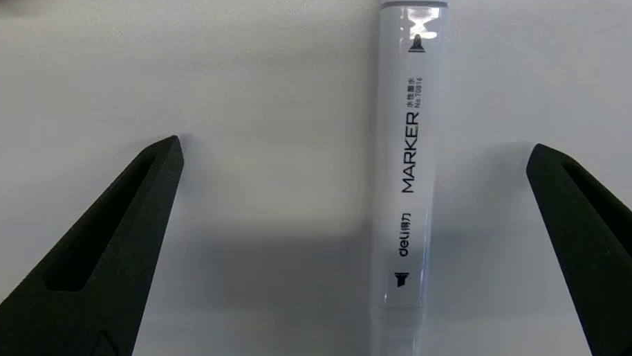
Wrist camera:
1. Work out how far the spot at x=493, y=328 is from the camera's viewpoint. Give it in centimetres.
~13.5cm
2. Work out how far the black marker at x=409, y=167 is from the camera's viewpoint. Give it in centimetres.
~11.4cm
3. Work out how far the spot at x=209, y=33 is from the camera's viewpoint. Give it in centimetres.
~11.9cm
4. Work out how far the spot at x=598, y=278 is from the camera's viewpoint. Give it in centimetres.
~9.1cm
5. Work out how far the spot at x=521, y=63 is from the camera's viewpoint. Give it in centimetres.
~12.0cm
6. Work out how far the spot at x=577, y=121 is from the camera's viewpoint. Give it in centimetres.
~12.3cm
